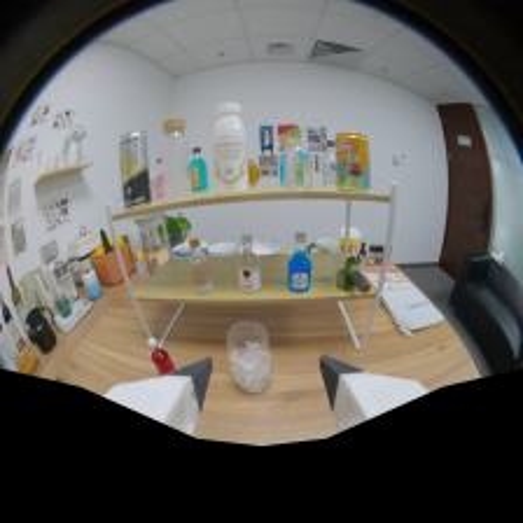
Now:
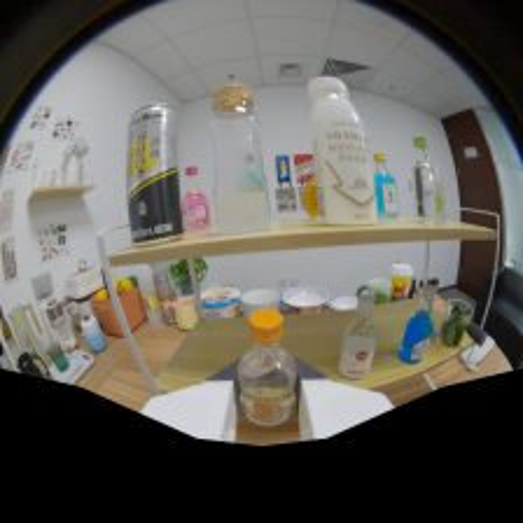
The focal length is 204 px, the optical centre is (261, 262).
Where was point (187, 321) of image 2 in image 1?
hidden
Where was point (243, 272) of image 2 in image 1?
[227, 232]
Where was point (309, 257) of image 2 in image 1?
[288, 221]
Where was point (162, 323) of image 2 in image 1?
[147, 272]
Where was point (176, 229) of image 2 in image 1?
[147, 199]
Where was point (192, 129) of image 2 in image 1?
[182, 101]
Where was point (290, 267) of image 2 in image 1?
[270, 229]
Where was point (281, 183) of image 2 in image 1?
[264, 150]
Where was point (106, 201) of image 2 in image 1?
[102, 174]
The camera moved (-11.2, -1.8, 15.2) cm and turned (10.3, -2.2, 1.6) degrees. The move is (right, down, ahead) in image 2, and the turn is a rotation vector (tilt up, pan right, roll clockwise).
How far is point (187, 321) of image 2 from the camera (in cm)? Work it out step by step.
Same point in image 1: hidden, so can't triangulate
Depth ≈ 60.8 cm
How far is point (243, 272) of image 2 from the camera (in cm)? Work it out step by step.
Same point in image 1: (227, 232)
Lens distortion: small
With the camera's turn undone = (227, 232) rotated by (-10.3, 2.2, -1.6) degrees = (235, 270)
Shift in x = 235 − 243 = -8 px, too small to triangulate
Depth ≈ 205.8 cm
